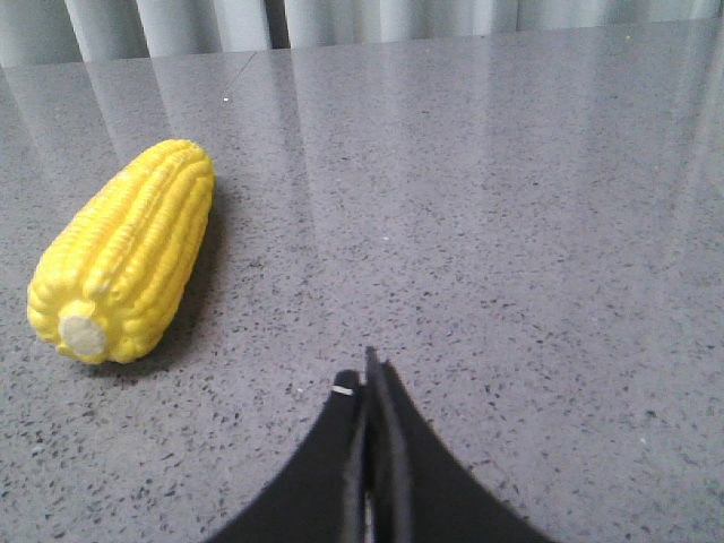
- Depth-wise, pixel (370, 276) or pixel (292, 437): which comes first?
= pixel (292, 437)
- Which of these two is further from the camera: the corn at (128, 252), pixel (684, 210)?
= pixel (684, 210)
- closer to camera: pixel (266, 279) or pixel (242, 514)?
= pixel (242, 514)
- Checking: how far is pixel (450, 388) from my camera right now in mm? Just the number.
= 194
- What's the range from the camera to pixel (109, 345) in mm? Just the number.
= 198
- What's the as-the-crow-flies distance from the corn at (128, 252) to pixel (370, 276) in mm? Just the number.
= 103
- How distant is pixel (242, 514) from pixel (109, 345) in mm? Just the number.
= 150
